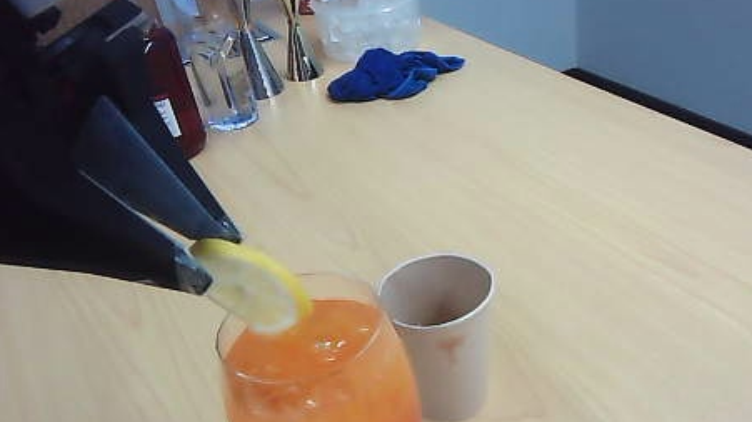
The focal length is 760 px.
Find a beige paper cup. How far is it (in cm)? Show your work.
Pixel: (434, 296)
Opposite edges: (436, 254), (436, 419)
Span in the image = 419 - 254 = 165 px
Actual span ~ 11.0 cm
Depth = focal length * actual span / span in the image = 760 * 11.0 / 165 = 50.7 cm
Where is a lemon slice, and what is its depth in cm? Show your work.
Pixel: (252, 287)
Opposite edges: (195, 244), (297, 319)
Span in the image = sqrt((297 - 195)**2 + (319 - 244)**2) = 127 px
Actual span ~ 4.9 cm
Depth = focal length * actual span / span in the image = 760 * 4.9 / 127 = 29.3 cm
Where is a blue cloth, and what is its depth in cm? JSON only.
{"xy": [382, 74], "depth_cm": 96.3}
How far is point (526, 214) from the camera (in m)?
0.70
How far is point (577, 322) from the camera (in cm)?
57.2
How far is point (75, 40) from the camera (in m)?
0.26
